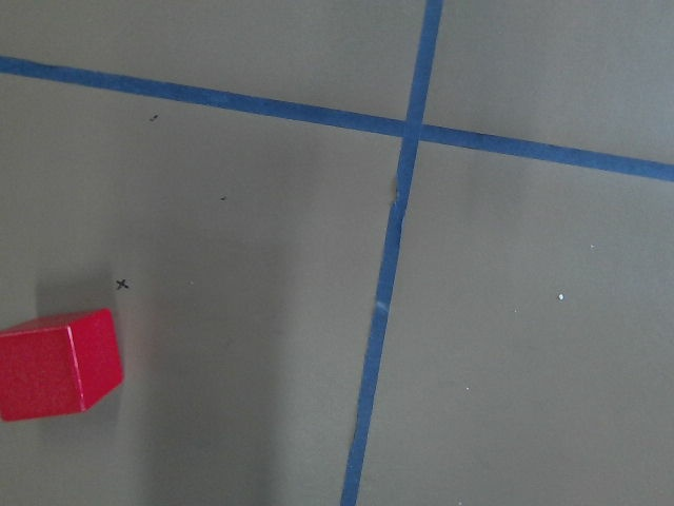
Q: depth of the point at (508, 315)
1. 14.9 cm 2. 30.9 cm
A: 2
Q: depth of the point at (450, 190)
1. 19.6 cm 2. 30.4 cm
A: 2
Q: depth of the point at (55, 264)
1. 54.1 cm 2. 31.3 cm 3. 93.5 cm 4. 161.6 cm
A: 2
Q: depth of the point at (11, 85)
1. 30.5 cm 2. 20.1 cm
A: 1
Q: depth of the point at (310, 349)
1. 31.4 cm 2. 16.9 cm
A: 1
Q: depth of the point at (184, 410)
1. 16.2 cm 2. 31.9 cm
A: 2
